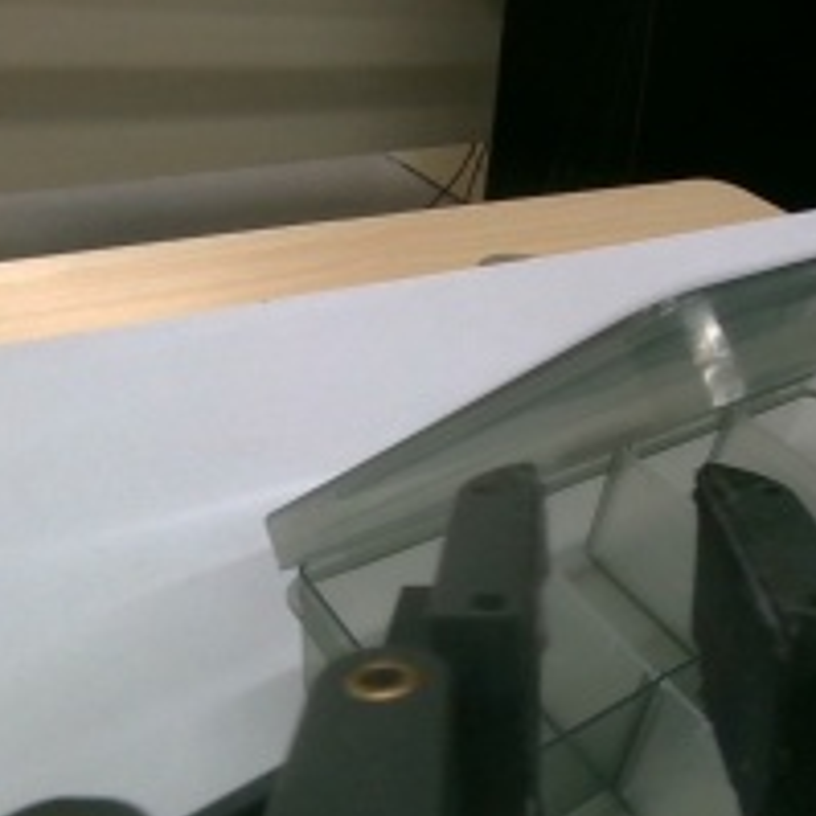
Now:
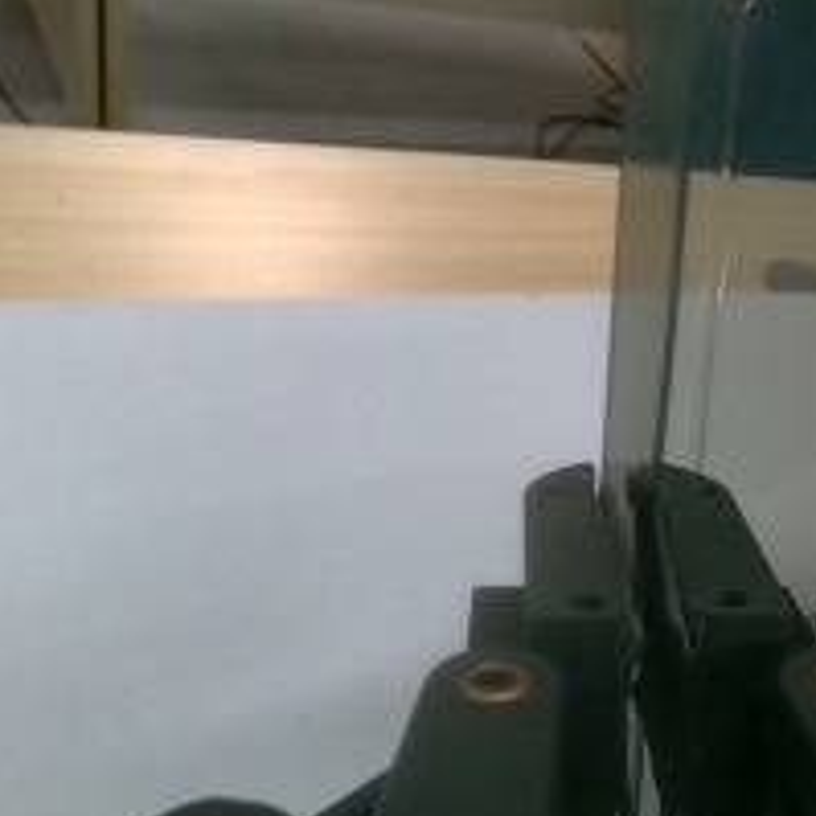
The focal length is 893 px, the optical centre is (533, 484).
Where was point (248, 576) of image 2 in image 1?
[55, 482]
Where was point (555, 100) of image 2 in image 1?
hidden
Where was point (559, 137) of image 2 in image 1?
hidden
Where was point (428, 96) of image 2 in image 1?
hidden
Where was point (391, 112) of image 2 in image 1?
hidden
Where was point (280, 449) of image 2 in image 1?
[72, 414]
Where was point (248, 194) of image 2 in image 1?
[45, 289]
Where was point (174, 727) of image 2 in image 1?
[11, 562]
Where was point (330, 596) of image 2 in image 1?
[115, 484]
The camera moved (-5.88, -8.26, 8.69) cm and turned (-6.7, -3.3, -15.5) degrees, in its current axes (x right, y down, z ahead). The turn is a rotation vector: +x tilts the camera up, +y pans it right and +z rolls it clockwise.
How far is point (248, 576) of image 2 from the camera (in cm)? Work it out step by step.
Match in image 1: (55, 482)
Lens distortion: small
Corrected for the turn = (55, 482) rotated by (6.7, 3.3, 15.5) degrees = (144, 260)
Parallax in y = 260 − 576 = -316 px
Pixels from centre = 260 − 484 = -224 px
Depth = (focal length × move down − pixels from centre × move ahead) ÷ parallax = (893 × (-8.26) − (-224) × 8.69) ÷ (-316) = (-7376.18 − (-1946.56)) ÷ (-316) = -5429.62 ÷ (-316) = 17.2 cm
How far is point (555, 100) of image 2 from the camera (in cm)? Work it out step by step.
Match in image 1: hidden, so can't triangulate
Estimated depth ≈ 191.1 cm
